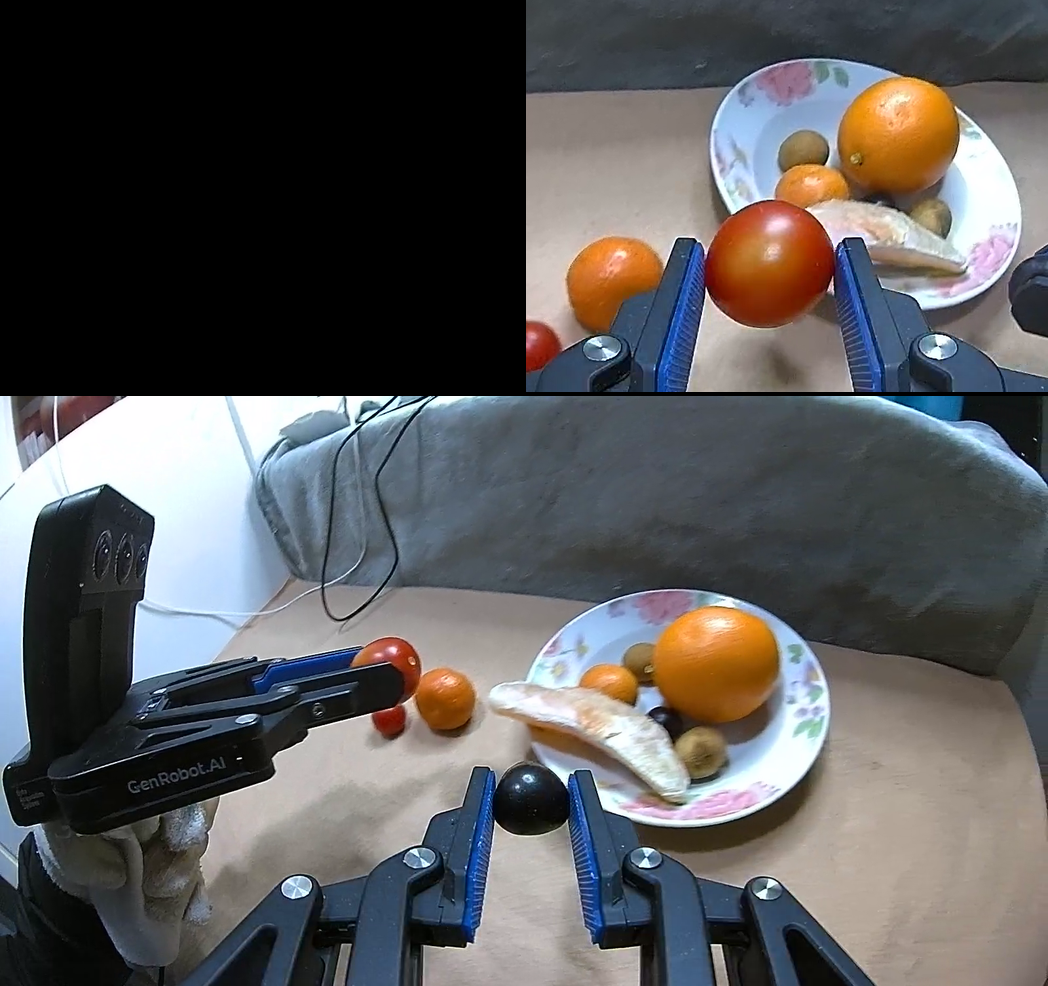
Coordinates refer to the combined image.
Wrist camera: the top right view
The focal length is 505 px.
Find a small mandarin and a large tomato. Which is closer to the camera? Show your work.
Small mandarin: pixel (811, 186), depth ≈ 23.8 cm
Large tomato: pixel (770, 263), depth ≈ 11.4 cm
Comparison: 11.4 < 23.8
Closer to the camera: large tomato
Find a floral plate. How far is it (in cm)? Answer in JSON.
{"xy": [993, 234], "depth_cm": 25.1}
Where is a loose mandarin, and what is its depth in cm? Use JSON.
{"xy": [614, 283], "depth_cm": 17.4}
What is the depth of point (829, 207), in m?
0.217
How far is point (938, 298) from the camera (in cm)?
20.8
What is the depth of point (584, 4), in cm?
25.9
